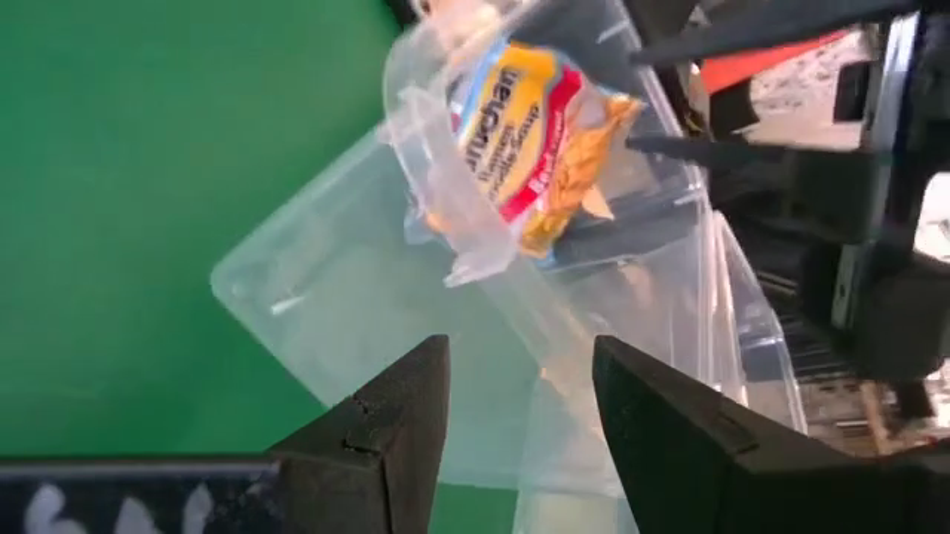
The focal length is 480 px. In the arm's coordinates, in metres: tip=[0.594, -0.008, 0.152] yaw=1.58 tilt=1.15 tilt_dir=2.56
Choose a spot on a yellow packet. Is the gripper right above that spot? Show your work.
Yellow packet: at (521, 126)
Where the gripper would land: (229, 430)
Offset right in the image: about 0.087 m
Offset up in the image: about 0.175 m
Image right, in the arm's axes = (cos(yaw), sin(yaw)) = (cos(1.58), sin(1.58)) = (-0.009, 1.000)
Image up, in the arm's axes = (-sin(yaw), cos(yaw)) = (-1.000, -0.009)
Move = offset right * image right + offset up * image up = 0.087 * (-0.009, 1.000) + 0.175 * (-1.000, -0.009) = (-0.176, 0.085) m
Target = tip + move = (0.594, -0.008) + (-0.176, 0.085) = (0.418, 0.077) m
Distance to move = sqrt((-0.176)^2 + 0.085^2) = 0.195 m
Lined up (within 0.02 m)? 0.195 >= 0.02, so no
